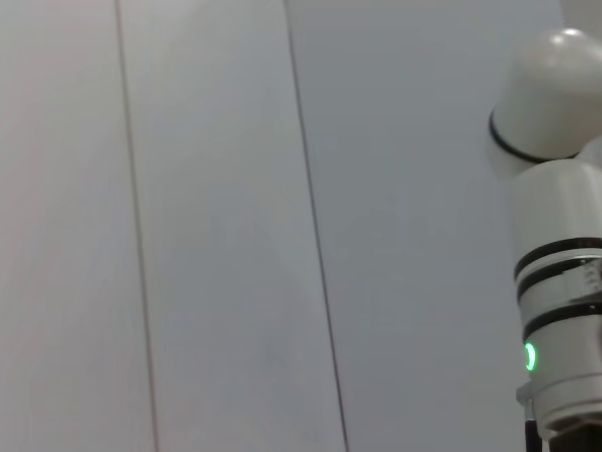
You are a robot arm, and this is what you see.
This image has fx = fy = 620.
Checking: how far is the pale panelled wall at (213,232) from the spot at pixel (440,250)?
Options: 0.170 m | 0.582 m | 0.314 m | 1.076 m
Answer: 0.314 m
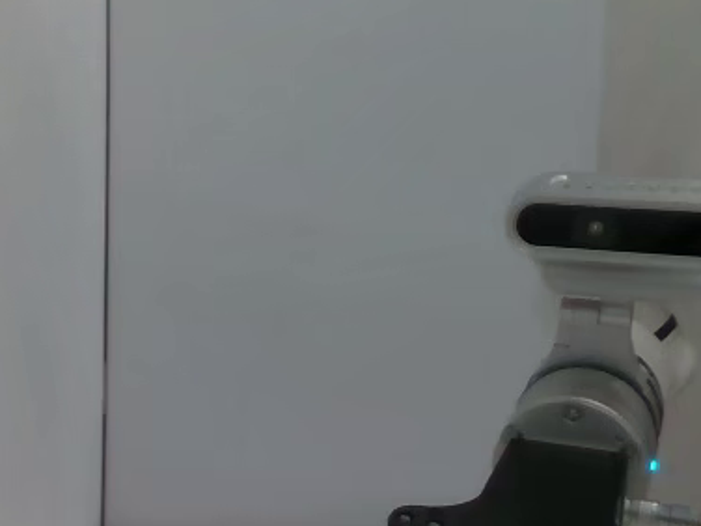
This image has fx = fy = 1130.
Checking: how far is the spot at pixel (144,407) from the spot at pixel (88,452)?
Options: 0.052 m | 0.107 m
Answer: 0.052 m
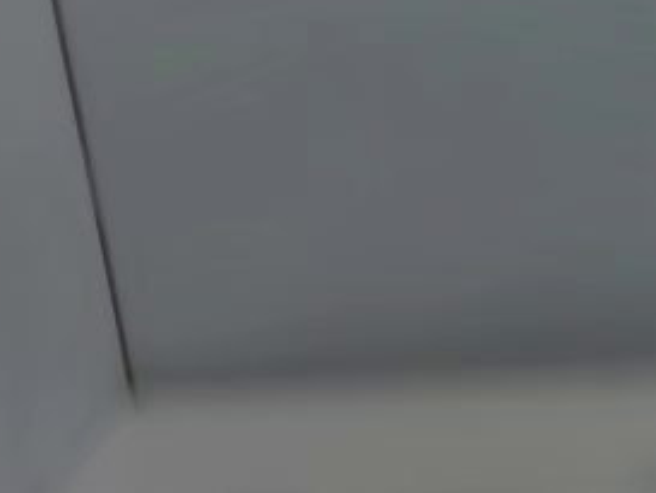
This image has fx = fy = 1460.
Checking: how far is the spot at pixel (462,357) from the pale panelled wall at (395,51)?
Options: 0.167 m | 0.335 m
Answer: 0.167 m
